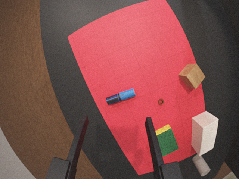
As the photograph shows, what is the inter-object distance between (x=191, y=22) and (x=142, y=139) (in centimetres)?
34.4

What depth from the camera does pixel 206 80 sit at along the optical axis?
213 mm

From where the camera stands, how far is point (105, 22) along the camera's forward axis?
21.0 centimetres

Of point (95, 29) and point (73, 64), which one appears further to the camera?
point (73, 64)

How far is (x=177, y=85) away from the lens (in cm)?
22.5

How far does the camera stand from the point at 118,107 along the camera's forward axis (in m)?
0.247

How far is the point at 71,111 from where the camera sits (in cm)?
26.2

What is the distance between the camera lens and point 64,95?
0.255 meters

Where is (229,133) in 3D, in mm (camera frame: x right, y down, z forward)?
(468, 188, 236)

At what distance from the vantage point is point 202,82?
0.216 m

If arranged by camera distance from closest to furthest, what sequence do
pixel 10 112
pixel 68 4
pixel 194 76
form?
pixel 194 76 → pixel 68 4 → pixel 10 112

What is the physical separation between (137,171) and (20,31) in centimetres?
231.3

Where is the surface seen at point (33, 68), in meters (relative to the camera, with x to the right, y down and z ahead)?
(-1.223, -0.293, 1.097)

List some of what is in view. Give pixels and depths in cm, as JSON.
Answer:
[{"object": "nut", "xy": [162, 102], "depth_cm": 23.2}, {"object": "block", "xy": [203, 132], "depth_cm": 17.9}, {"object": "sponge", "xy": [166, 140], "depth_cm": 22.7}, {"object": "battery", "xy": [120, 96], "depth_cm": 22.3}, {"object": "cube", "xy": [192, 75], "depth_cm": 18.0}, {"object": "cylinder", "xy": [201, 165], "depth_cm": 21.1}]

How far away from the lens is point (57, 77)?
0.810ft

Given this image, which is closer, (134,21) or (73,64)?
(134,21)

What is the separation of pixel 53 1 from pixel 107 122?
16.44 inches

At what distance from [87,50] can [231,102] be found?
0.491 metres
